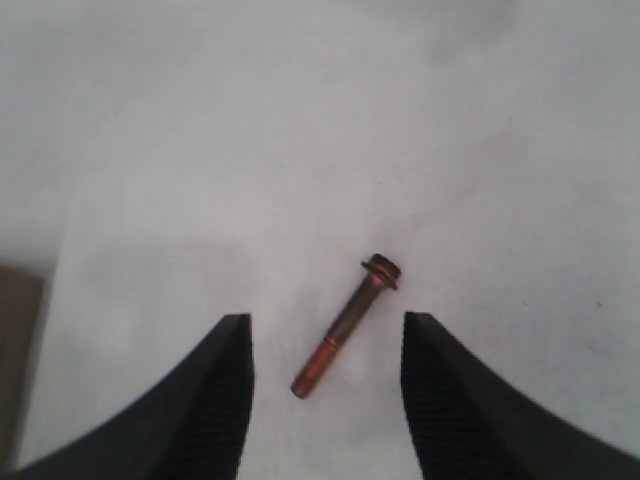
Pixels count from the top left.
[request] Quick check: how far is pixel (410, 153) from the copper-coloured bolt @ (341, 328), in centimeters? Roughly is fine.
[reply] 9
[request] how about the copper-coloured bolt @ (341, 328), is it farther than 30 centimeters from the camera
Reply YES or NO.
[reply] NO
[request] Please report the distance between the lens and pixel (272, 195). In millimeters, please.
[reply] 246
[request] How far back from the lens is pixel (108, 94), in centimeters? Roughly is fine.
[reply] 28
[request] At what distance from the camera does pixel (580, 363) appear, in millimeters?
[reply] 199
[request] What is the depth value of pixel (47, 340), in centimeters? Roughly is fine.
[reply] 24
